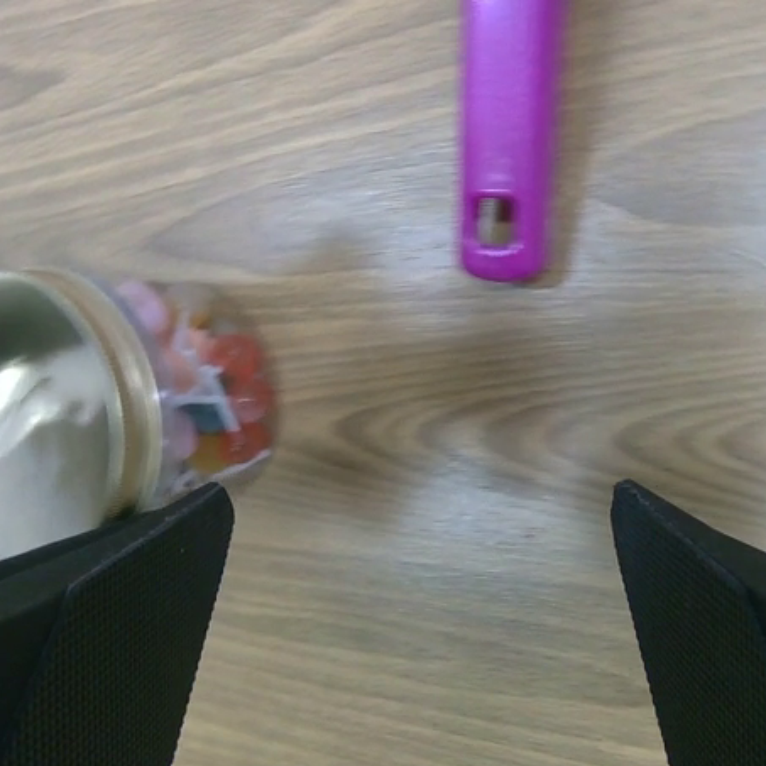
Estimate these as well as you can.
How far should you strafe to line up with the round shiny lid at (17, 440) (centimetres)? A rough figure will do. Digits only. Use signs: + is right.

-11

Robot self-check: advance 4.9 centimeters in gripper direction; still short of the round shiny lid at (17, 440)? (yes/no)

no

